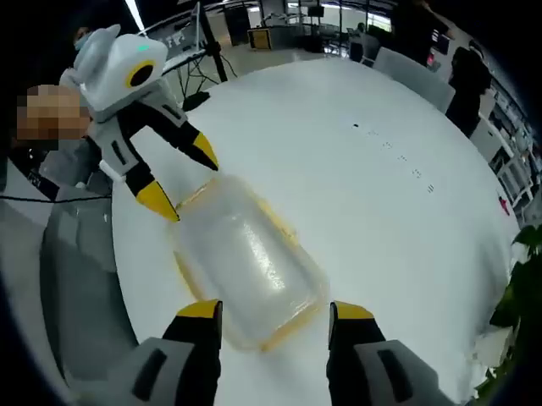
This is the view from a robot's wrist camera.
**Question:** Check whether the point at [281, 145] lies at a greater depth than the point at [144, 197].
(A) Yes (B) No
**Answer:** (A)

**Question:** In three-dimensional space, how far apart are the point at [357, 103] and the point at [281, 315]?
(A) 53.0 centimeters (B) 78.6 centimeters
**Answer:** (A)

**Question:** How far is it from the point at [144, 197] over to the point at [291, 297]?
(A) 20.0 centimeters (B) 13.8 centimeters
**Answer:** (A)

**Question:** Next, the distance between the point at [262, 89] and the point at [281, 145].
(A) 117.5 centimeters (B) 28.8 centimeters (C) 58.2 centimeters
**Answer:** (B)

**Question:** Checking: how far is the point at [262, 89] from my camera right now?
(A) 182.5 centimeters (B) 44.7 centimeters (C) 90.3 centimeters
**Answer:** (B)

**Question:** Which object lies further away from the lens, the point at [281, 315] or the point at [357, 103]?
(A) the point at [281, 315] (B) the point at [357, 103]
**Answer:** (B)

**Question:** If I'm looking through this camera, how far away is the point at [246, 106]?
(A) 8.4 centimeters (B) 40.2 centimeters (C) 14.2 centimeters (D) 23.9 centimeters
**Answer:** (B)

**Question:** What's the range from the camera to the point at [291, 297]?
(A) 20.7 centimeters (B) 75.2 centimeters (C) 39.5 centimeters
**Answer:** (A)

